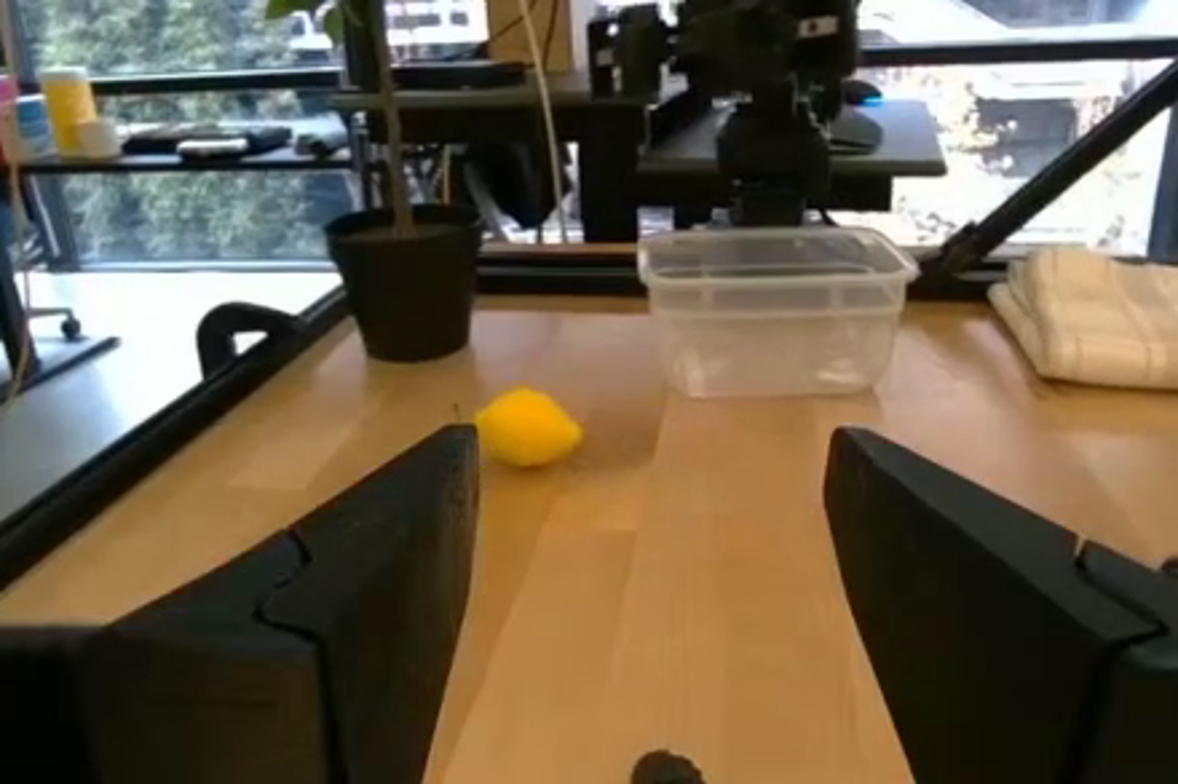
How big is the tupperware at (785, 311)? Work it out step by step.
Physical size ≈ 15.0 cm
Opposite edges: (655, 315), (904, 308)
Apparent size = √((904 − 655)² + (315 − 308)²) = 249 px
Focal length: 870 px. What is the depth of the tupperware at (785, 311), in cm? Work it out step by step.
Distance = focal length × physical size ÷ apparent size = 870 × 15.0 ÷ 249 = 52.4 cm
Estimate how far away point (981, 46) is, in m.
2.643
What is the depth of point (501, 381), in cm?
60.7
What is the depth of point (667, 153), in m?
1.085
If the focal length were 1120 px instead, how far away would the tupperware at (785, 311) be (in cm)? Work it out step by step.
Distance = focal length × physical size ÷ apparent size = 1120 × 15.0 ÷ 249 = 67.5 cm
